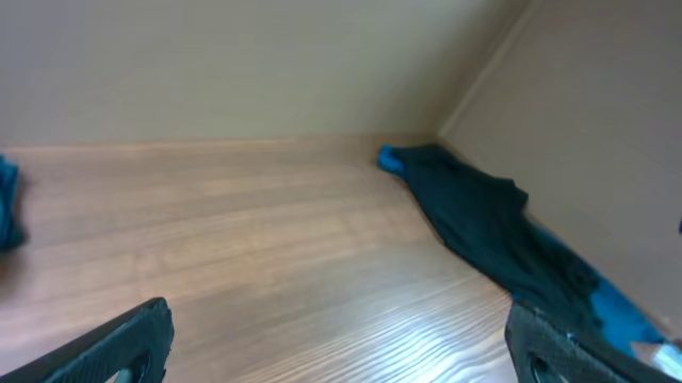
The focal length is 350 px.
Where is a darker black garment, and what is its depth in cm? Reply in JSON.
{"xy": [472, 202], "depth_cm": 86.7}
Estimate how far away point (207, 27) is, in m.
0.59
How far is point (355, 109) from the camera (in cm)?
91.9
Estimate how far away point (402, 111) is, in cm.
102.2
